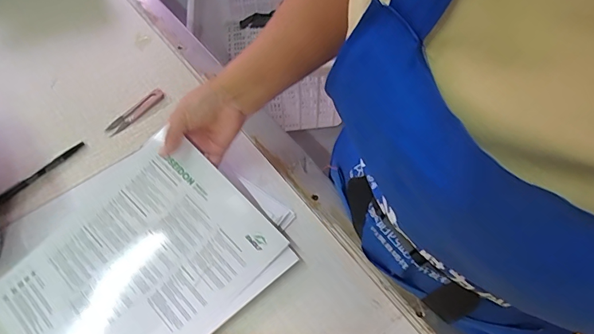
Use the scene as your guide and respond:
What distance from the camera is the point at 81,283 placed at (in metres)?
0.477

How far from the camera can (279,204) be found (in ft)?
1.756

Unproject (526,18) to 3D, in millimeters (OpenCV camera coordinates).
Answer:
(104, -67, 185)

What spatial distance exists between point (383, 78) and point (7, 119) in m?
0.650

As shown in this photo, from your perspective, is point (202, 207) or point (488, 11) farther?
point (202, 207)

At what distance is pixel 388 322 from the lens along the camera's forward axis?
1.511 ft

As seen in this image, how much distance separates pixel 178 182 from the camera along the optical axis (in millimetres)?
500

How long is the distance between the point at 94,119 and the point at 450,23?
57.7 centimetres

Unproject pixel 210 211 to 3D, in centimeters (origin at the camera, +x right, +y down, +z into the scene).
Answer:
(-10.6, 5.4, 50.0)

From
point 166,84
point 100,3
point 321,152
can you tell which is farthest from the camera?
point 321,152

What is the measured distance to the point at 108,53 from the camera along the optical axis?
2.396ft

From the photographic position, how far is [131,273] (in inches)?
18.62

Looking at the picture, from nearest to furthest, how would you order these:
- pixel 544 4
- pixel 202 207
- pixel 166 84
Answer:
1. pixel 544 4
2. pixel 202 207
3. pixel 166 84

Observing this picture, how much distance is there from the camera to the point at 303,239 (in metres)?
0.516

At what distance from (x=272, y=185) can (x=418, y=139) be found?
36.2cm

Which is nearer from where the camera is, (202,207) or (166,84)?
(202,207)

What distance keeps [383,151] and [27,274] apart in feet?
1.498

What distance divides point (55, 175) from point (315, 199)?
37.0cm

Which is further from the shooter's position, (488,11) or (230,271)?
(230,271)

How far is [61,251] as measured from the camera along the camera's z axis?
0.491 m

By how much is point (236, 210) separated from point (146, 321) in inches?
6.23

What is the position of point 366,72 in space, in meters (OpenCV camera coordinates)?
(0.040, -0.055, 0.237)

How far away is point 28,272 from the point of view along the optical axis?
1.575 feet
